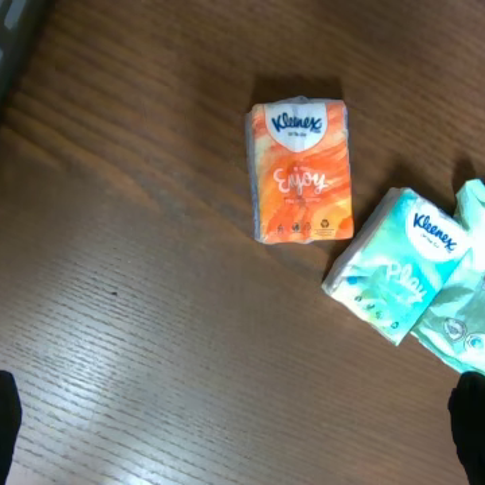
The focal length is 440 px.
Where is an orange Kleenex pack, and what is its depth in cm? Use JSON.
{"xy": [295, 127], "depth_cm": 22.9}
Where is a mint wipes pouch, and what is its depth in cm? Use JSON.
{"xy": [472, 329], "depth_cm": 24.8}
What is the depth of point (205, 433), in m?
0.27
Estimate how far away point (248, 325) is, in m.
0.27
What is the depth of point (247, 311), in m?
0.27
